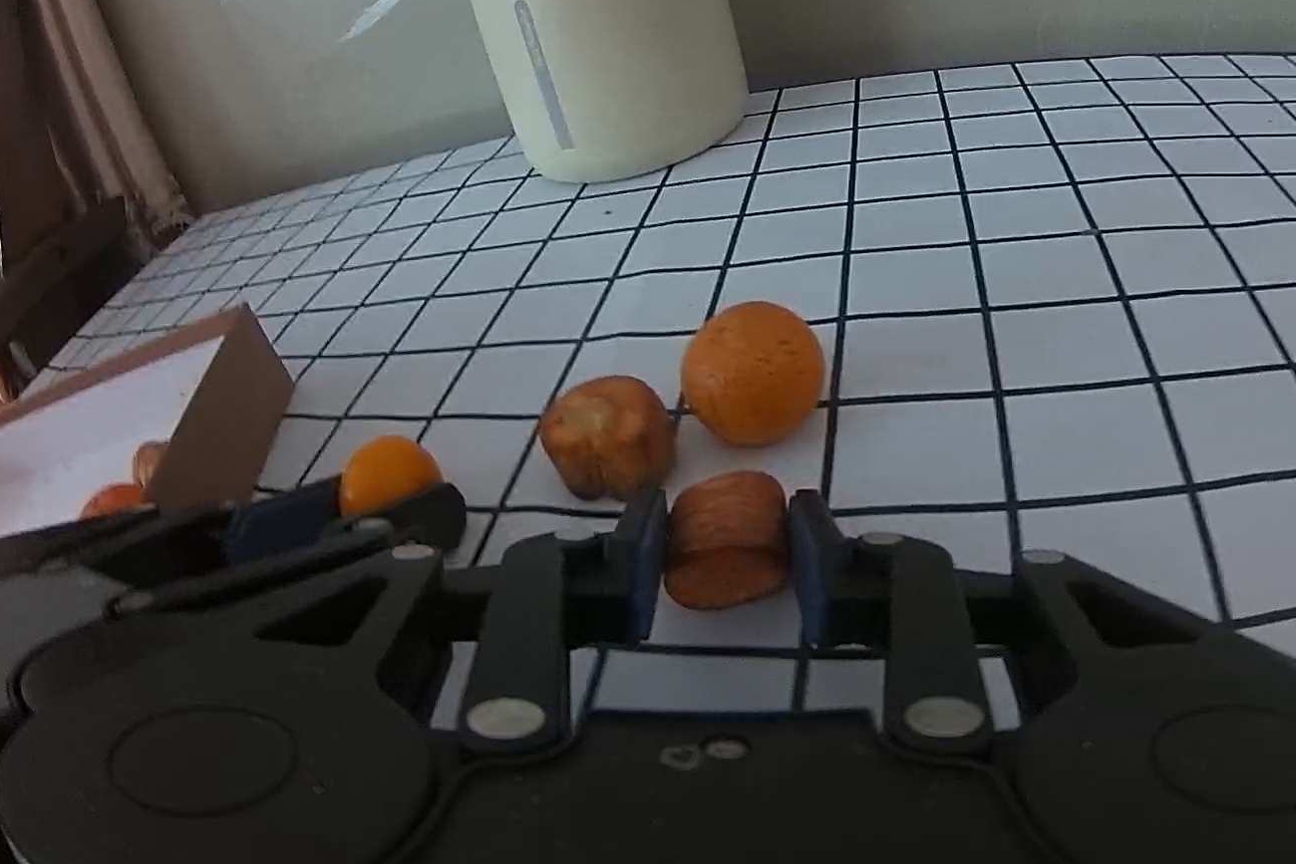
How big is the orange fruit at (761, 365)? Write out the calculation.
Physical size: about 3.7 cm
Opposite edges: (703, 424), (805, 322)
Size in pixels = sqrt((805 - 703)^2 + (424 - 322)^2) = 144 px
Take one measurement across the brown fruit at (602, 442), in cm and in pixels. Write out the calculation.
Physical size: about 3.4 cm
Opposite edges: (554, 466), (667, 411)
Size in pixels = sqrt((667 - 554)^2 + (466 - 411)^2) = 126 px
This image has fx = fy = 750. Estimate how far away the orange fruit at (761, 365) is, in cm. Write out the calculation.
Depth = focal length * physical size / size in pixels = 750 * 3.7 / 144 = 19.3 cm
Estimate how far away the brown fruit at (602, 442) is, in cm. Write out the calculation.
Depth = focal length * physical size / size in pixels = 750 * 3.4 / 126 = 20.2 cm
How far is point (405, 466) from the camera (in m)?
0.190
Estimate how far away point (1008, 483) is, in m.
0.172
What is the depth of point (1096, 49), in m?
0.401
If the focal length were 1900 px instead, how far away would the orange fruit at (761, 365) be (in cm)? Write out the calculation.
Depth = focal length * physical size / size in pixels = 1900 * 3.7 / 144 = 48.8 cm
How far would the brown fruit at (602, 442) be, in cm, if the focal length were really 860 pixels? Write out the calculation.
Depth = focal length * physical size / size in pixels = 860 * 3.4 / 126 = 23.2 cm
